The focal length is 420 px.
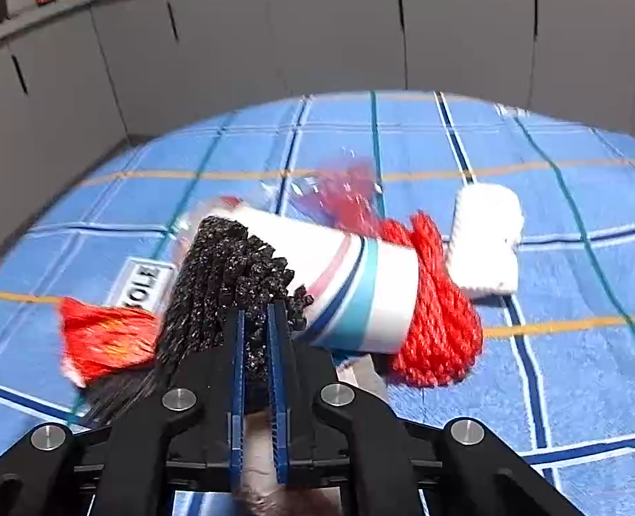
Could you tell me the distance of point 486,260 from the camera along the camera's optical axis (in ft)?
0.795

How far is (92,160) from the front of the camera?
5.280 feet

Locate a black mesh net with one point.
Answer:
(227, 292)

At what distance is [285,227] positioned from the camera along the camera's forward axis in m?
0.192

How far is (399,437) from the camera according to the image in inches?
2.89

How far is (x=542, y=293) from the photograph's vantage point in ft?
0.781

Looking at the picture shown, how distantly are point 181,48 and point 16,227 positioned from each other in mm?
942

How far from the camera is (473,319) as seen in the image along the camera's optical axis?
0.199 metres

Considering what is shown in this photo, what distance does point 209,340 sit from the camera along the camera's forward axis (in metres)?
0.129

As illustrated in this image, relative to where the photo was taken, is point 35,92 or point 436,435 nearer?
point 436,435

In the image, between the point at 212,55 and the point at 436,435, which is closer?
the point at 436,435

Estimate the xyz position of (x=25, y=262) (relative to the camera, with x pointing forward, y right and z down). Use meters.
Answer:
(0.284, -0.234, 0.009)

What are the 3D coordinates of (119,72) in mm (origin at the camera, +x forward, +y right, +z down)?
(1552, -840, -797)

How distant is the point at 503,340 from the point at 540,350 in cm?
2.3

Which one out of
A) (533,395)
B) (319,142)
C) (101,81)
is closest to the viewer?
(533,395)

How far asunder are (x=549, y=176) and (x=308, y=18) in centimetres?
118.3

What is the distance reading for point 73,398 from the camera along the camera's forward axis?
19.7 cm

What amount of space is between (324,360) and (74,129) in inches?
69.51
